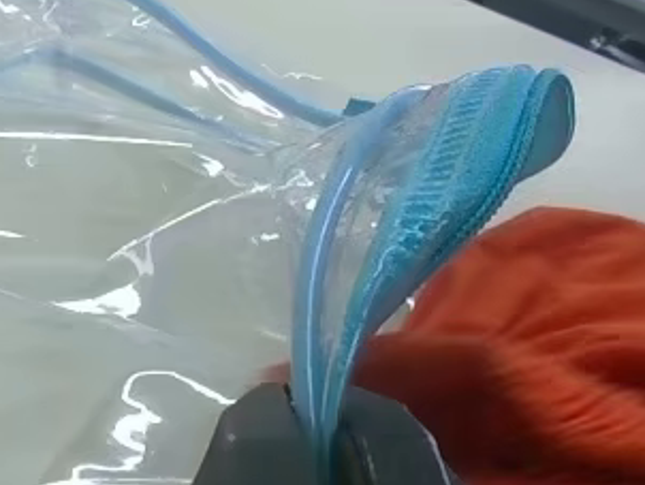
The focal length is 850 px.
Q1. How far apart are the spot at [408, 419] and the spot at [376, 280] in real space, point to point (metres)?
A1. About 0.019 m

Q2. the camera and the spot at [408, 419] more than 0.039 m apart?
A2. Yes

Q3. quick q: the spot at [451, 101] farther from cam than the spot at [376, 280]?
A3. Yes

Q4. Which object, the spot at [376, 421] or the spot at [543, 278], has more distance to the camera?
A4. The spot at [543, 278]

